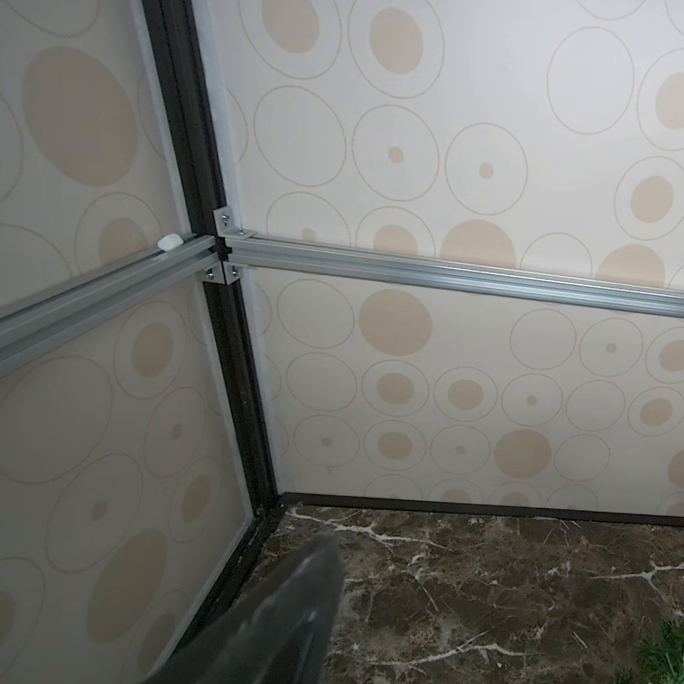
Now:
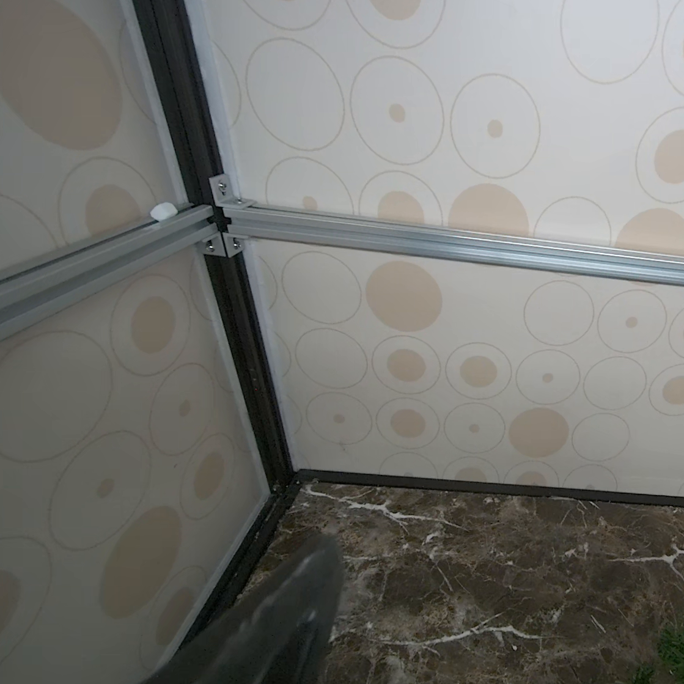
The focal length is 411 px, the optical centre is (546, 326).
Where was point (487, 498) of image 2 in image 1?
[472, 519]
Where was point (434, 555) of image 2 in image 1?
[419, 576]
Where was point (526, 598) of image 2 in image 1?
[510, 616]
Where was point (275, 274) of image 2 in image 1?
[270, 300]
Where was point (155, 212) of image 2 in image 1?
[162, 243]
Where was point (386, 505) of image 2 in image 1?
[372, 527]
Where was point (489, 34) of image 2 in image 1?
[482, 89]
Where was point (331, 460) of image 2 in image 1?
[316, 483]
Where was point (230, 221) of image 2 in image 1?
[231, 251]
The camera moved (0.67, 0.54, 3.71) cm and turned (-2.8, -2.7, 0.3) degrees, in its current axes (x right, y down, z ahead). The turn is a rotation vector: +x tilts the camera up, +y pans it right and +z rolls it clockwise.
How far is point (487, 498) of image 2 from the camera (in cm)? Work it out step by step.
Same point in image 1: (472, 519)
Lens distortion: small, but non-square pixels can throw off triangulation
Depth ≈ 70.3 cm
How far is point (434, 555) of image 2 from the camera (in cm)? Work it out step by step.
Same point in image 1: (419, 576)
Lens distortion: small, but non-square pixels can throw off triangulation
Depth ≈ 61.1 cm
